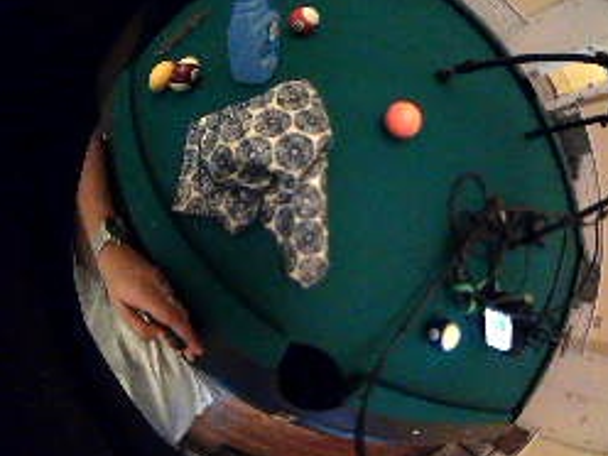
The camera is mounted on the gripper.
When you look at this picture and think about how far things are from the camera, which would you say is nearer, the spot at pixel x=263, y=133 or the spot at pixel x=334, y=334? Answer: spot at pixel x=263, y=133
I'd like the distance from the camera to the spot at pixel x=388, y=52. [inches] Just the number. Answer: 11
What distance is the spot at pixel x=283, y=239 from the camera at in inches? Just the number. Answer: 10
